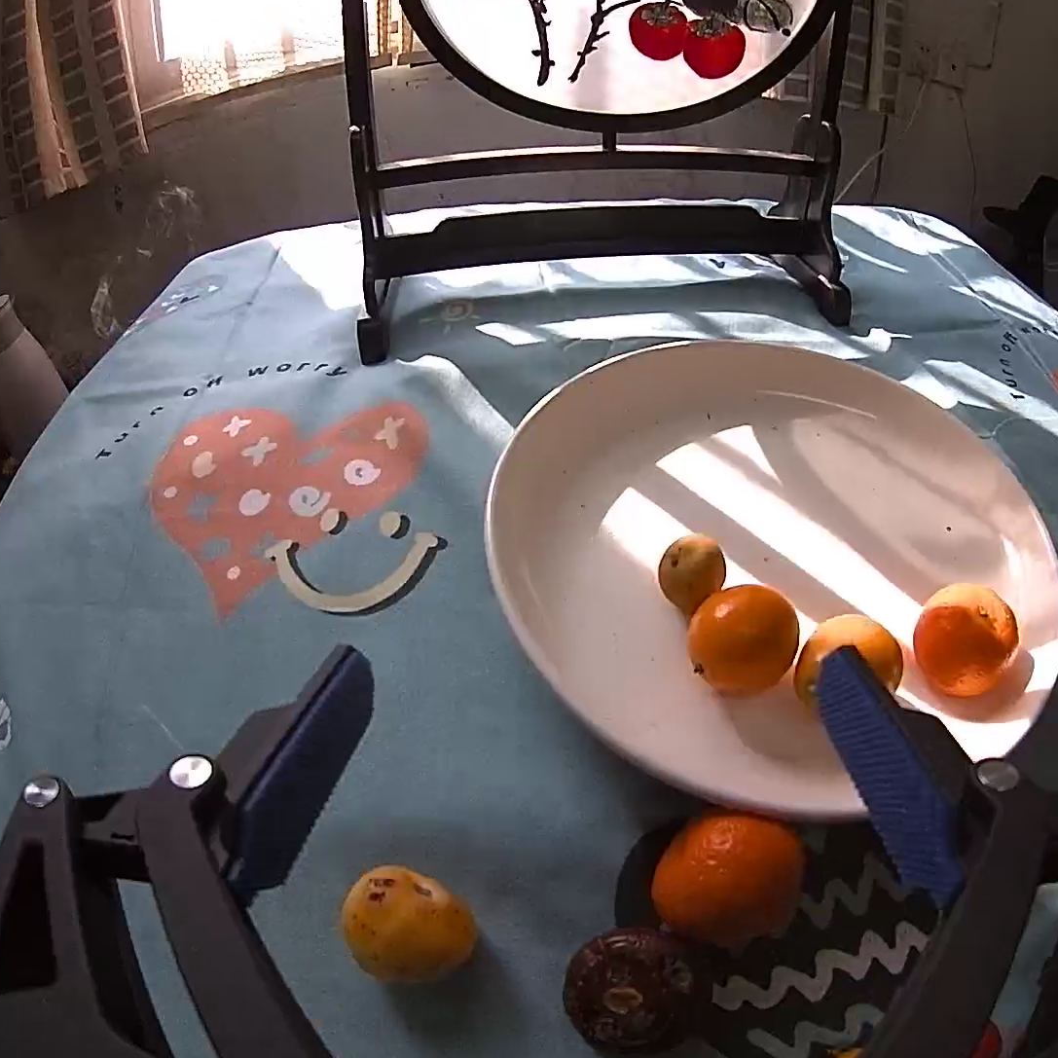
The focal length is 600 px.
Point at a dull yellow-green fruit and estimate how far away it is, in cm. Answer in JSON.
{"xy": [692, 566], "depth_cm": 22.0}
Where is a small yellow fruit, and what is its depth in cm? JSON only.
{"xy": [406, 928], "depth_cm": 12.4}
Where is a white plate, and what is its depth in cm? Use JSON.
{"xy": [833, 484], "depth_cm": 28.7}
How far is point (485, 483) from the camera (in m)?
0.29
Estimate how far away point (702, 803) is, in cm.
18.0
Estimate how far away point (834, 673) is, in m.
0.10
